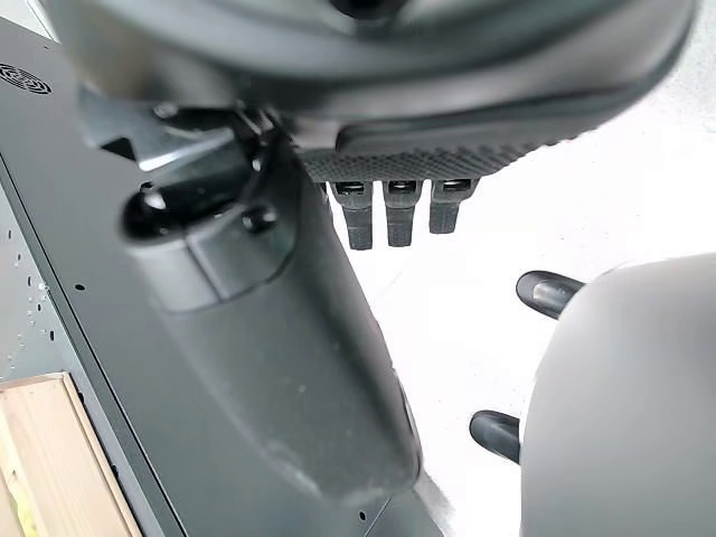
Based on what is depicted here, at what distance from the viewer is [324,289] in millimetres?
64

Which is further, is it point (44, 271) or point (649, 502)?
point (44, 271)

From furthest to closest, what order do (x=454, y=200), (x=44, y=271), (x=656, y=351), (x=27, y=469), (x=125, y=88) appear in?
(x=44, y=271) → (x=27, y=469) → (x=454, y=200) → (x=656, y=351) → (x=125, y=88)

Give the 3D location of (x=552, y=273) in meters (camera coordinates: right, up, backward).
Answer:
(0.314, 0.007, -0.542)

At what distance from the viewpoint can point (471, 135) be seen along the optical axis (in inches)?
2.41

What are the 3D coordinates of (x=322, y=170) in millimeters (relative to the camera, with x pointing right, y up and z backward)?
(-8, 26, -80)

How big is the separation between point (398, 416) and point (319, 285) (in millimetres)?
42

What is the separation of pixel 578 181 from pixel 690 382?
21.76 inches

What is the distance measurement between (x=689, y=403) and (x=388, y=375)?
7.3 cm

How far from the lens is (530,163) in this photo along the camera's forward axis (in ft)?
1.836

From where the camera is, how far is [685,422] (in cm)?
7.9

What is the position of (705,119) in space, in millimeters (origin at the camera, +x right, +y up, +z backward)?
(504, 229, -477)

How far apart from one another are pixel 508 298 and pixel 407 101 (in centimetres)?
57.7

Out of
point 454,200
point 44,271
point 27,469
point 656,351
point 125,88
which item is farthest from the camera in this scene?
point 44,271

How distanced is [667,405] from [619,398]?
0.037ft

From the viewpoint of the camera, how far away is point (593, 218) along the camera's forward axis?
52.3cm

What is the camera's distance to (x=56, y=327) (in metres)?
0.429

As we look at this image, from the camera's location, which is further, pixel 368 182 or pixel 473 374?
pixel 473 374

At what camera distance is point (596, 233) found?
0.520m

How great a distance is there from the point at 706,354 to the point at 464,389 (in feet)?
1.804

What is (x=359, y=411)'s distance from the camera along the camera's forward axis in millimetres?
73

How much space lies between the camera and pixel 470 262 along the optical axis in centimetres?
59.8

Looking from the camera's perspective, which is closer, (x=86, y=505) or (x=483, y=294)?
(x=86, y=505)
